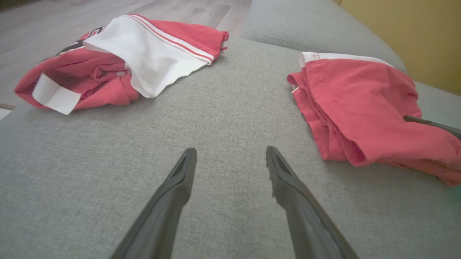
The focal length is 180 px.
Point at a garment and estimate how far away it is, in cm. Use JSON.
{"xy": [128, 58], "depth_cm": 17.0}
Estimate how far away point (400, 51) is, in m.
0.633
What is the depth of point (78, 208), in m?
0.125
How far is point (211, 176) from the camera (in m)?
0.149
